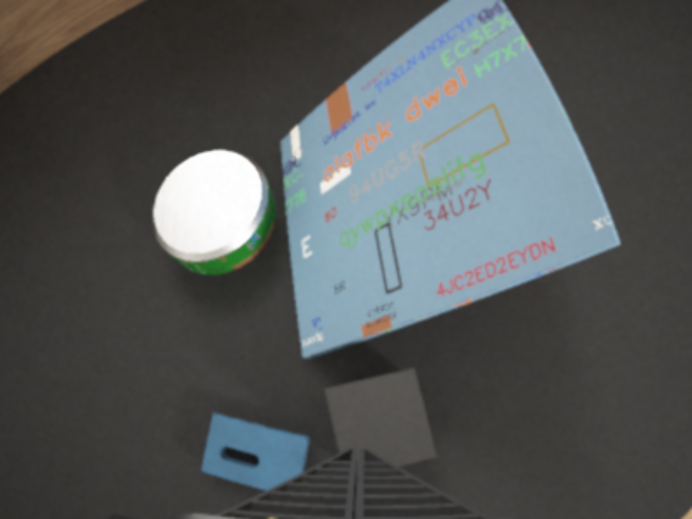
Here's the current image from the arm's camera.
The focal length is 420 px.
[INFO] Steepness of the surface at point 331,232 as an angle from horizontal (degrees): 45 deg
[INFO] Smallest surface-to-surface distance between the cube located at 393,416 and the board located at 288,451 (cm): 1.9 cm
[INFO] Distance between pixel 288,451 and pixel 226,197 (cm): 16.5 cm
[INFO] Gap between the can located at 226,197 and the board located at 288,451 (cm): 9.4 cm
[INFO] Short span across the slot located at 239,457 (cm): 0.9 cm
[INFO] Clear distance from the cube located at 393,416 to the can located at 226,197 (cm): 10.4 cm
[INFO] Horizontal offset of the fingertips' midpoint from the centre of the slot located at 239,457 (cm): 7.6 cm
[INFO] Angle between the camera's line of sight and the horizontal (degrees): 69 deg
